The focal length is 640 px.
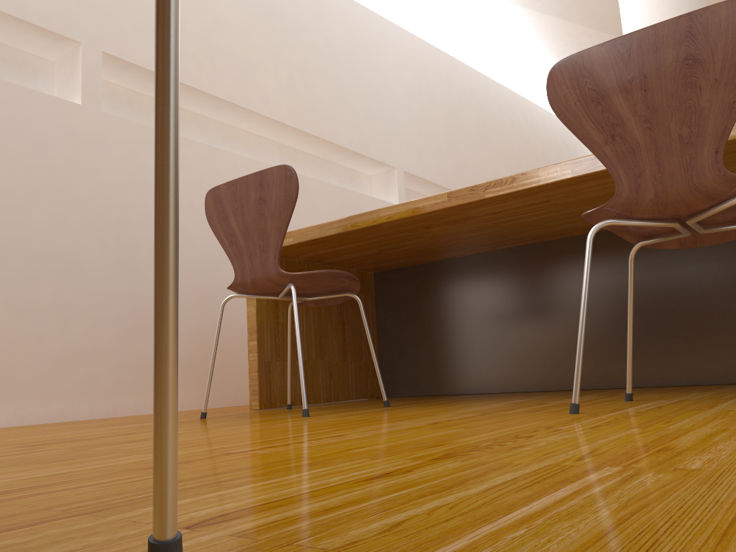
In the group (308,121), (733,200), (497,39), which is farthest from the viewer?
(497,39)

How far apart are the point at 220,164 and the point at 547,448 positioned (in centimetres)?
259

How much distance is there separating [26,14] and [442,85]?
128 inches

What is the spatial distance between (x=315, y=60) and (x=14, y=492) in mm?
3442

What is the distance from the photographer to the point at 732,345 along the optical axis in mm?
2006

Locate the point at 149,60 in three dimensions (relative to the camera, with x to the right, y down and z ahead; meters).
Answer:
(-0.95, -0.94, 2.78)

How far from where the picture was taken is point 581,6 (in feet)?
17.5

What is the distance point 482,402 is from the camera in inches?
71.1

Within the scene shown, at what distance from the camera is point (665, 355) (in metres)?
2.12

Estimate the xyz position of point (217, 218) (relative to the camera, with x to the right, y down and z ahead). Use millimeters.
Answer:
(-456, -175, 1928)

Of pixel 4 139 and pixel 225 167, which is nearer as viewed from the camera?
pixel 4 139

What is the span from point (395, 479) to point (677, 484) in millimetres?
223

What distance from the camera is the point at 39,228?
229 cm

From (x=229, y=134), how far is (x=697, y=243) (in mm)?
2570

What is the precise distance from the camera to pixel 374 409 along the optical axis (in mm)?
1813

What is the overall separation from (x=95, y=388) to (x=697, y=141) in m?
2.12

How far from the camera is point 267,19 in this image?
3.44 meters

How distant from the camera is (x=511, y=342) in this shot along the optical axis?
8.05 ft

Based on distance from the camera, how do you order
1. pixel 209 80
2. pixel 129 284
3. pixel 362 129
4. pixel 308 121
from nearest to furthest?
pixel 129 284 → pixel 209 80 → pixel 308 121 → pixel 362 129

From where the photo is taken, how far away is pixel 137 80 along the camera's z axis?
2.86 m

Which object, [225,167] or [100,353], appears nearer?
[100,353]

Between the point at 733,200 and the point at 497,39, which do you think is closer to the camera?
the point at 733,200

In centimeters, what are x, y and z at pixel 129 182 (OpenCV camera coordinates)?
(-98, -38, 261)
